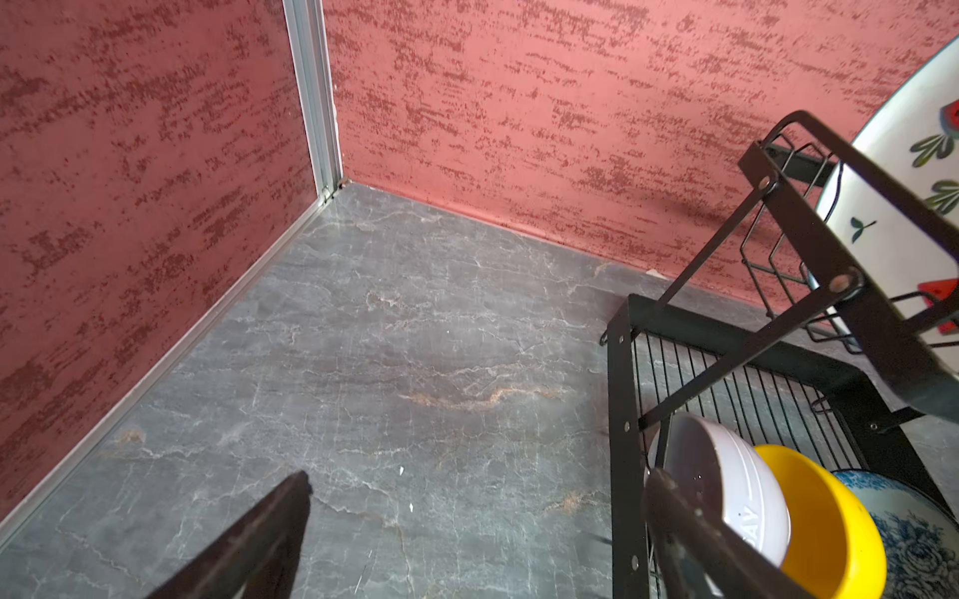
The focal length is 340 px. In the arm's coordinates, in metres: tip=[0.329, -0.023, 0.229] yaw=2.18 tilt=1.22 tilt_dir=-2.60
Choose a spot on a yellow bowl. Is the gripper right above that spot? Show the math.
Yellow bowl: pixel (834, 560)
Spot straight below the gripper: (419, 581)
Offset right in the picture: about 0.255 m
Offset up in the picture: about 0.002 m
Picture right, in the arm's axes = (cos(yaw), sin(yaw)) = (cos(2.18), sin(2.18)) = (-0.572, 0.820)
Picture up, in the arm's axes = (-sin(yaw), cos(yaw)) = (-0.820, -0.572)
Move = offset right * picture right + offset up * picture up = 0.255 * (-0.572, 0.820) + 0.002 * (-0.820, -0.572) = (-0.147, 0.208) m
Target = tip + move = (0.329, -0.023) + (-0.147, 0.208) = (0.182, 0.185) m
Distance to move = sqrt((-0.147)^2 + 0.208^2) = 0.255 m
Lined up (within 0.02 m)? 0.255 >= 0.02, so no
